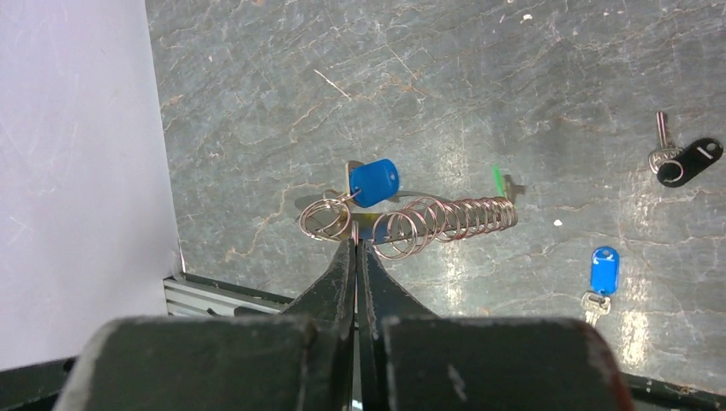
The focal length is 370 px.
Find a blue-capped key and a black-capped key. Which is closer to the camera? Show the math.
Blue-capped key: pixel (606, 259), depth ≈ 35.5 cm
Black-capped key: pixel (679, 169), depth ≈ 31.4 cm
Depths: 31.4 < 35.5
Answer: black-capped key
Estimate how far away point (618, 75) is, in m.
0.326
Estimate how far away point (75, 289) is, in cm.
61.8
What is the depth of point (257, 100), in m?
0.539
